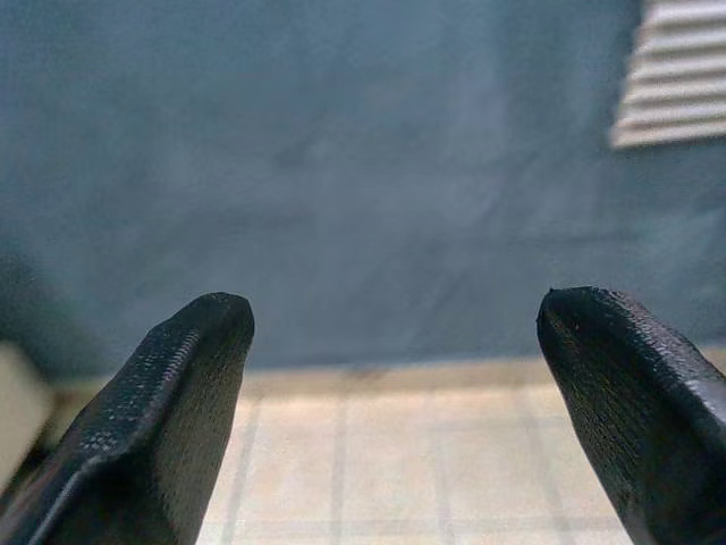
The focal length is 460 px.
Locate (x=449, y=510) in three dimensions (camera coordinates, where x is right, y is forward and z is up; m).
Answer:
(0.134, 0.744, -0.386)

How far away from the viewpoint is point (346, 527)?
742 mm

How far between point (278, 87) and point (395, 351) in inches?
20.71

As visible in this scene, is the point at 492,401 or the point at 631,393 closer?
the point at 631,393

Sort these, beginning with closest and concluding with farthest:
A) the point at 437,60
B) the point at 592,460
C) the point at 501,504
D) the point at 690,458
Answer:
1. the point at 690,458
2. the point at 592,460
3. the point at 437,60
4. the point at 501,504

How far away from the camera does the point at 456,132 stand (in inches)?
23.35

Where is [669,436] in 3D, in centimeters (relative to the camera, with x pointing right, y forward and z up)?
(4.1, 6.3, -2.3)

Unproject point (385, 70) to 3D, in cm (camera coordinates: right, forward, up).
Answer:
(2.1, 53.8, 23.4)

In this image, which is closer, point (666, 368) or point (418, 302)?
point (666, 368)

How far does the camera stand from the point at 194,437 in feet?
0.233

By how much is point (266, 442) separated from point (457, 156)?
603mm

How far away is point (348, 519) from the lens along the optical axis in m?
0.749

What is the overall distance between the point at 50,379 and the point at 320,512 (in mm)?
583

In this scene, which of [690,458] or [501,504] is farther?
[501,504]

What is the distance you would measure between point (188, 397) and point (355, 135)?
1.820 ft

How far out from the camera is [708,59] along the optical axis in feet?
1.689

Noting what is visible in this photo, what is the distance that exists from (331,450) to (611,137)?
66.3 centimetres

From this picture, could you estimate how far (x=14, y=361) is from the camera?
0.777 metres

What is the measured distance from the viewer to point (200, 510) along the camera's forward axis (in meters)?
0.075

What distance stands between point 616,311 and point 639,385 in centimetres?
1.4

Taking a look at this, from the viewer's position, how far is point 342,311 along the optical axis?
0.810m

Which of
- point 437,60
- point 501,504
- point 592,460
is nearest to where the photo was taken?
point 592,460

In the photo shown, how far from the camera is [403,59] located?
531 millimetres
